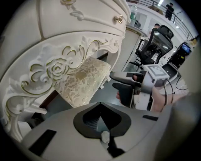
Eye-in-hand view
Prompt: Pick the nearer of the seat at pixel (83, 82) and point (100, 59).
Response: The seat at pixel (83, 82) is nearer.

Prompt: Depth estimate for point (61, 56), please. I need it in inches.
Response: That's 2.4 inches.

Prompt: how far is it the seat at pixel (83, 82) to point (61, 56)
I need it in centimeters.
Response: I get 16.0 centimeters.

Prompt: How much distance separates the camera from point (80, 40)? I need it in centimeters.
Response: 7.4 centimeters or so.

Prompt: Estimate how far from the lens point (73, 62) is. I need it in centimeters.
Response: The depth is 8.7 centimeters.

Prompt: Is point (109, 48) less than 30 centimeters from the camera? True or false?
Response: true

